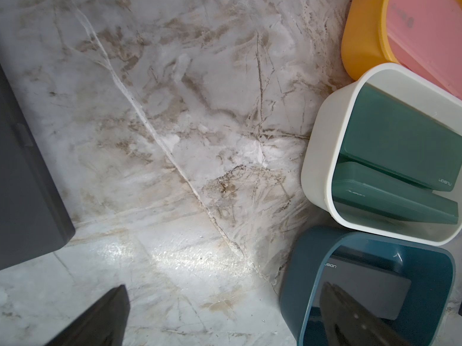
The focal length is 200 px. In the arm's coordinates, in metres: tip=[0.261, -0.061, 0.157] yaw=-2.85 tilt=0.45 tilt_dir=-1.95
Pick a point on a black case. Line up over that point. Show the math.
Black case: pixel (3, 206)
Going straight down, the gripper lands at: (188, 213)
Error right in the image ≈ -0.154 m
Error up in the image ≈ 0.024 m
Image right, in the arm's axes = (cos(yaw), sin(yaw)) = (cos(-2.85), sin(-2.85)) = (-0.958, -0.287)
Image up, in the arm's axes = (-sin(yaw), cos(yaw)) = (0.287, -0.958)
Move = error right × image right + error up × image up = -0.154 × (-0.958, -0.287) + 0.024 × (0.287, -0.958) = (0.154, 0.021) m
Goal = tip + move = (0.261, -0.061) + (0.154, 0.021) = (0.415, -0.040) m
Distance to move = √(0.154² + 0.021²) = 0.155 m
Already lined up (within 0.02 m)? 0.155 ≥ 0.02, so no
